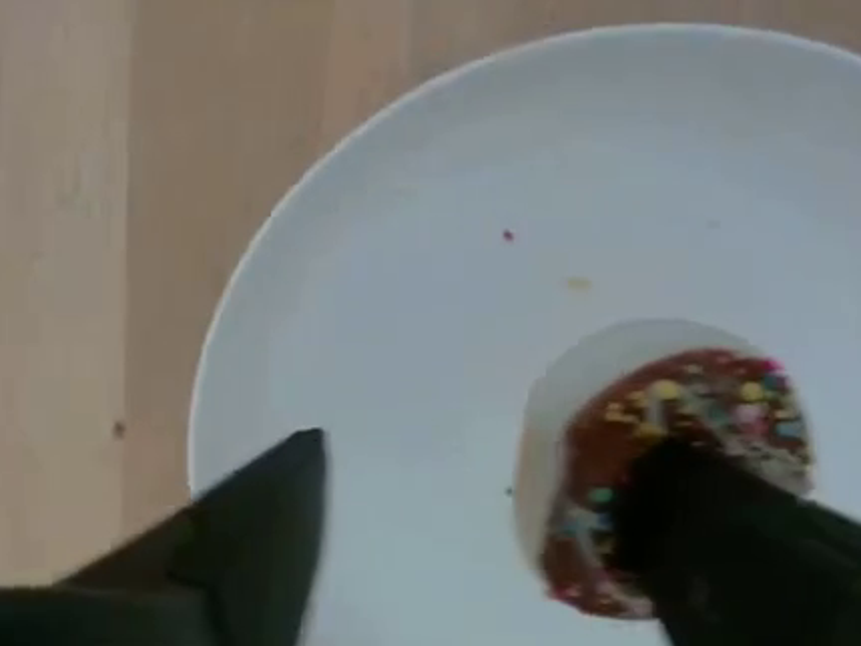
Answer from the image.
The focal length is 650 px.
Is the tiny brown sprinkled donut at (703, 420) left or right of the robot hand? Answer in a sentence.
Aligning the TCP with the tiny brown sprinkled donut at (703, 420) requires a shift to the right.
